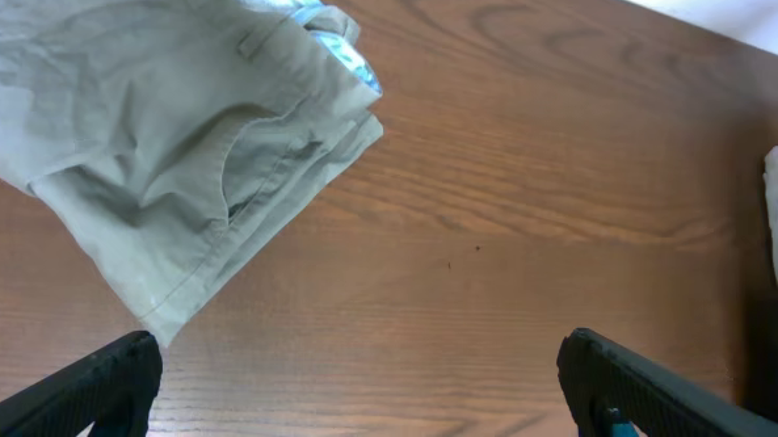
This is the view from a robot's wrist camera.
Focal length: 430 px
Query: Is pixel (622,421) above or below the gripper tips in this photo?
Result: Below.
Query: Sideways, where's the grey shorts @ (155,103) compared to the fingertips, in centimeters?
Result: Left 14cm.
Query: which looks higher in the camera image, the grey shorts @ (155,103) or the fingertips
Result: The grey shorts @ (155,103).
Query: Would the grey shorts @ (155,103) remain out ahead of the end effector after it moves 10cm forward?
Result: Yes.
